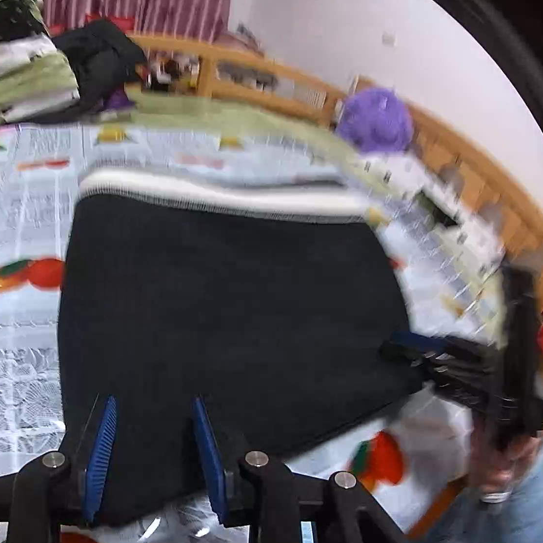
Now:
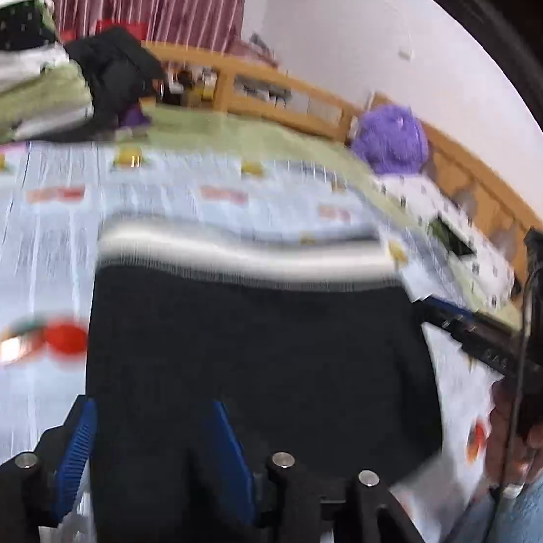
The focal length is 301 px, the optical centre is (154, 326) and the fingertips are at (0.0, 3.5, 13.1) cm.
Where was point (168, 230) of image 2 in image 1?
[141, 171]
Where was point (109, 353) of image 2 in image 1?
[83, 272]
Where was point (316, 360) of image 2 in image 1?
[282, 284]
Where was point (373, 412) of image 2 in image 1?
[346, 337]
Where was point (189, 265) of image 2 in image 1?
[158, 194]
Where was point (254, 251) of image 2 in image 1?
[222, 187]
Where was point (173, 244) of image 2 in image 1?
[145, 180]
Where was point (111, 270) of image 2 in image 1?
[88, 200]
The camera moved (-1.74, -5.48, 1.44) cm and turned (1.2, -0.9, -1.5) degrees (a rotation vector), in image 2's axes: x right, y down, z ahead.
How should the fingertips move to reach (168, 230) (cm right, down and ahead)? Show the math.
Same point in image 1: (141, 171)
Lens distortion: too large to triangulate
Estimated depth ≈ 26.9 cm
Right of the camera ≈ 1.3 cm
Down from the camera ≈ -8.9 cm
From the fingertips = (right, down, depth) - fingertips = (1.3, -8.9, 26.9) - (0.0, 3.5, 13.1) = (1.3, -12.4, 13.8) cm
Between the fingers? no
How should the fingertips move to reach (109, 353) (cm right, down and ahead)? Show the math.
Same point in image 1: (83, 272)
Lens distortion: small
Without the rotation = (83, 272) rotated by (-1.2, 0.9, 1.5) degrees = (90, 277)
Shift in y = 277 - 353 = -76 px
Pixels from centre = 277 - 326 = -49 px
Depth = (focal length * move down - pixels from centre * move ahead) / shift = (301 * (-5.48) - (-49) * 1.44) / (-76) = (-1649.48 - (-70.56)) / (-76) = -1578.92 / (-76) = 20.8 cm
Right of the camera = (x - centre x) * depth / focal length = (109 - 154) * 20.8 / 301 = -3.1 cm
Down from the camera = (y - centre y) * depth / focal length = (353 - 326) * 20.8 / 301 = 1.9 cm
From the fingertips = (right, down, depth) - fingertips = (-3.1, 1.9, 20.8) - (0.0, 3.5, 13.1) = (-3.1, -1.6, 7.7) cm
Between the fingers? no
